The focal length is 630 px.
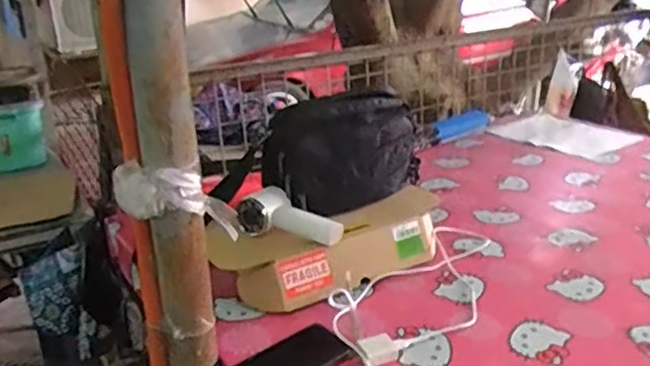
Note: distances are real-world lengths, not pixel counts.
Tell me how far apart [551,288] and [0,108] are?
5.084 feet

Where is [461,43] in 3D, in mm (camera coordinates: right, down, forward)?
(371, -379, 1716)

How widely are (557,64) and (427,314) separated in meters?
1.21

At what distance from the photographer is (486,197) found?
1230 millimetres

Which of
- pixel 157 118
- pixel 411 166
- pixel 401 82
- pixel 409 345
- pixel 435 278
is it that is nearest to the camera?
pixel 157 118

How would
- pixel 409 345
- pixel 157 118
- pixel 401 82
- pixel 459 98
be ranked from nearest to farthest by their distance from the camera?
pixel 157 118
pixel 409 345
pixel 401 82
pixel 459 98

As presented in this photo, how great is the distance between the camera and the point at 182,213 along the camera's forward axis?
67.6 centimetres

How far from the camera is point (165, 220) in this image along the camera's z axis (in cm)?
67.9

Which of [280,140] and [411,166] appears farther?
[411,166]

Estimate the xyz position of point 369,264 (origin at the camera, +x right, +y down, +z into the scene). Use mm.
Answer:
(64, 119, 918)

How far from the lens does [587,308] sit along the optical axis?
0.86 m

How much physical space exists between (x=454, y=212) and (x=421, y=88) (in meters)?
0.54

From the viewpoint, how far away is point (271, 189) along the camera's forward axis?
0.94 metres

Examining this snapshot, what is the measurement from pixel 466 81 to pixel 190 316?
4.045 ft

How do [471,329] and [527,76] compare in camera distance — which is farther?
[527,76]

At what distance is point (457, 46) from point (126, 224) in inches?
37.83

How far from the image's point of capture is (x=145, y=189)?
0.64 meters

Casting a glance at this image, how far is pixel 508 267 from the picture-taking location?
966 mm

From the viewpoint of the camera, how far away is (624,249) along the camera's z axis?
100.7 centimetres

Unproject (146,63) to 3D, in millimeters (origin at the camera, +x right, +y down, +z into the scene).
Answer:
(-175, -118, 622)

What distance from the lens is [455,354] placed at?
77.5 centimetres

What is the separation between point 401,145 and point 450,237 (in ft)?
0.58
